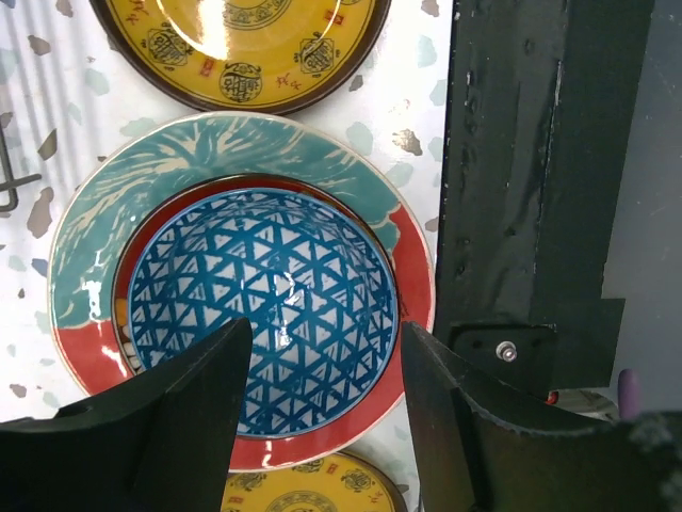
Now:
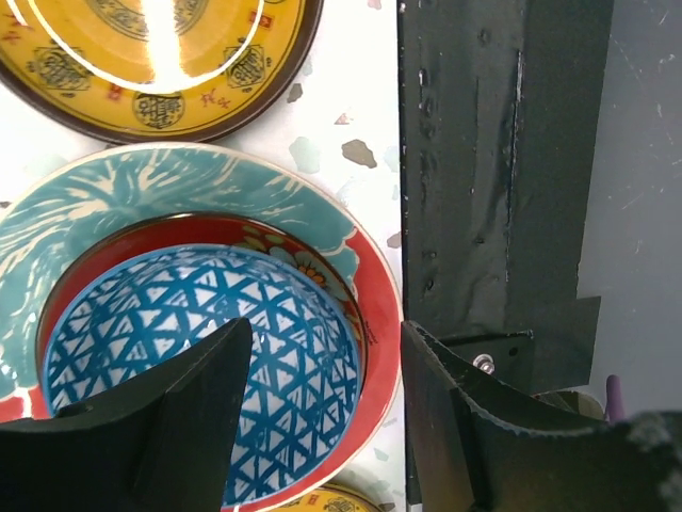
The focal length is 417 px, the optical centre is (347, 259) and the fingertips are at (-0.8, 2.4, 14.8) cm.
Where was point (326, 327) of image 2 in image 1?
[368, 281]
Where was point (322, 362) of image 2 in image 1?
[359, 318]
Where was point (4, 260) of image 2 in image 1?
[98, 202]
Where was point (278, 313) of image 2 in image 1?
[324, 272]
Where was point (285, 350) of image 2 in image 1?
[325, 308]
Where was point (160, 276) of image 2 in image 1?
[228, 224]
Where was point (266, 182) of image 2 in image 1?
[326, 155]
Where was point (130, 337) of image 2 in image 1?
[194, 278]
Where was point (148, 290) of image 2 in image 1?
[216, 236]
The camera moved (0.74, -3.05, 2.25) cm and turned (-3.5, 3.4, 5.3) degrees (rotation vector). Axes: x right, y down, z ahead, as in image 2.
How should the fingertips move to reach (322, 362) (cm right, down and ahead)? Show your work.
Same point in image 1: (359, 318)
Lens distortion: small
With the camera's turn undone = (359, 318) rotated by (3.5, -3.4, -5.3) degrees = (338, 292)
Shift in y = 292 − 362 = -70 px
Pixels from centre = 292 − 259 = 33 px
Depth = (focal length × move down − pixels from centre × move ahead) ÷ shift = (417 × (-3.05) − 33 × 2.25) ÷ (-70) = (-1271.85 − 74.25) ÷ (-70) = -1346.1 ÷ (-70) = 19.2 cm
Right of the camera = (x − centre x) × depth ÷ focal length = (322 − 347) × 19.2 ÷ 417 = -1.2 cm
Down from the camera = (y − centre y) × depth ÷ focal length = (362 − 259) × 19.2 ÷ 417 = 4.7 cm
Offset = (right, down, depth) − fingertips = (-1.2, 4.7, 19.2) − (-0.8, 2.4, 14.8) = (-0.4, 2.3, 4.4) cm
Between the fingers? no
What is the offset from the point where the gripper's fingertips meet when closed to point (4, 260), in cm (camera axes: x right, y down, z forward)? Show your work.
Same point in image 1: (98, 202)
Lens distortion: small
With the camera's turn undone = (98, 202) rotated by (3.5, -3.4, -5.3) degrees = (55, 199)
Shift in y = 199 − 260 = -61 px
Pixels from centre = 199 − 259 = -60 px
Depth = (focal length × move down − pixels from centre × move ahead) ÷ shift = (417 × (-3.05) − (-60) × 2.25) ÷ (-61) = (-1271.85 − (-135)) ÷ (-61) = -1136.85 ÷ (-61) = 18.6 cm
Right of the camera ≈ -15.5 cm
Down from the camera ≈ 0.1 cm
Offset = (right, down, depth) − fingertips = (-15.5, 0.1, 18.6) − (-0.8, 2.4, 14.8) = (-14.7, -2.3, 3.8) cm
Between the fingers? no
